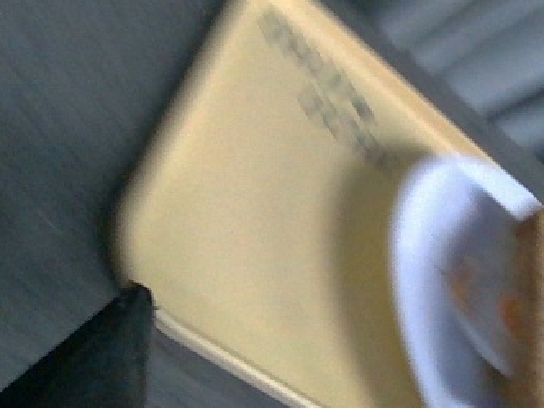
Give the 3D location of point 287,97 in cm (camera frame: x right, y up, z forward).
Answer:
(0.9, 6.0, 36.7)

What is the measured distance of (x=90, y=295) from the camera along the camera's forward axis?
0.774 ft

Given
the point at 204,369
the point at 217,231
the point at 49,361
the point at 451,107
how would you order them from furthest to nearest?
the point at 451,107, the point at 217,231, the point at 204,369, the point at 49,361

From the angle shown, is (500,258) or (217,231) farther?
(500,258)

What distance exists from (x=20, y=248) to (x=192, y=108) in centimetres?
11.6

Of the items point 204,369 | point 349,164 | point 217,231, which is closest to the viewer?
point 204,369

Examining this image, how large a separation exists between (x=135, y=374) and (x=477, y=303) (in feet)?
0.869

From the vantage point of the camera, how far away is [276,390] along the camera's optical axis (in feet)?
0.809

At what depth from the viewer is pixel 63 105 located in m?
0.279

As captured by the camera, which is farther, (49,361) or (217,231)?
(217,231)

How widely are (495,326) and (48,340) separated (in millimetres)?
205

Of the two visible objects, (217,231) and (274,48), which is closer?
(217,231)

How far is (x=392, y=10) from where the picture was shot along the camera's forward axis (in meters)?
0.439

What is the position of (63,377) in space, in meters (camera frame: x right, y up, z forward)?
(-0.025, -0.021, 0.081)

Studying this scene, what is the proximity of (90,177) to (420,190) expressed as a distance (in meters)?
0.163

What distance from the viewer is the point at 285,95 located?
367 mm

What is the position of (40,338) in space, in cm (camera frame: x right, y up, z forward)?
(-7.4, -4.3, 21.8)

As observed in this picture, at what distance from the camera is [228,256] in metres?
0.276

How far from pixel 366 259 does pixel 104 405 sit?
250 millimetres

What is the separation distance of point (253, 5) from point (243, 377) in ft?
0.787

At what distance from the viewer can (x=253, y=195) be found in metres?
0.306

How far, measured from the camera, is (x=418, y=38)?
45.0 cm

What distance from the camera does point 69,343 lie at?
0.285ft
